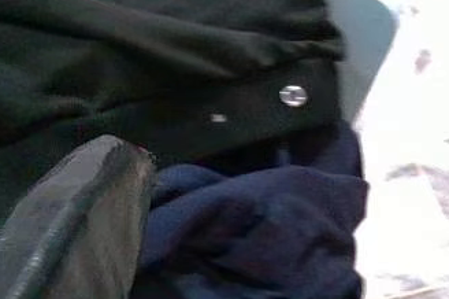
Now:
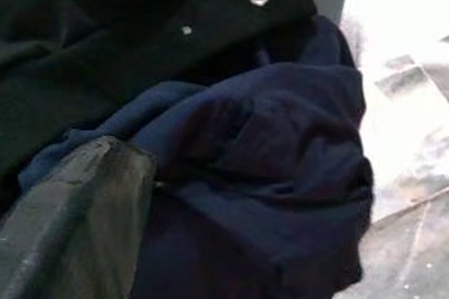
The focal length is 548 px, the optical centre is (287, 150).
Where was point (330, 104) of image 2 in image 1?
[337, 216]
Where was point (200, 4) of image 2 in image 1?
[237, 95]
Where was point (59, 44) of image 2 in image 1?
[95, 107]
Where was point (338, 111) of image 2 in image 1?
[343, 224]
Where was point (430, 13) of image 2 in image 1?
[436, 112]
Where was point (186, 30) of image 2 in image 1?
[219, 118]
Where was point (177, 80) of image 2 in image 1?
[199, 164]
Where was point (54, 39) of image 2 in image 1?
[91, 101]
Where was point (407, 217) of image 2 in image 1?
out of view
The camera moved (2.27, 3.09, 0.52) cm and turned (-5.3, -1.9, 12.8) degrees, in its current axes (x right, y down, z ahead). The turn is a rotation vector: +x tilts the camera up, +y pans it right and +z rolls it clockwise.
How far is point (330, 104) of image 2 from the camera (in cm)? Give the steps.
Match in image 1: (337, 216)
Lens distortion: small
With the camera's turn undone = (337, 216) rotated by (5.3, 1.9, -12.8) degrees = (363, 151)
Shift in y = 151 - 104 = 47 px
Pixels from centre = 151 - 150 = 1 px
Depth = (focal length * move down - pixels from centre * move ahead) / shift = (548 * 3.09 - 1 * 0.52) / 47 = (1693.32 - 0.52) / 47 = 1692.8 / 47 = 36.0 cm
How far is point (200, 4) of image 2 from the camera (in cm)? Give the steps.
Match in image 1: (237, 95)
Lens distortion: small
With the camera's turn undone = (237, 95) rotated by (5.3, 1.9, -12.8) degrees = (238, 54)
Shift in y = 54 - 4 = 50 px
Pixels from centre = 54 - 150 = -96 px
Depth = (focal length * move down - pixels from centre * move ahead) / shift = (548 * 3.09 - (-96) * 0.52) / 50 = (1693.32 - (-49.92)) / 50 = 1743.24 / 50 = 34.9 cm
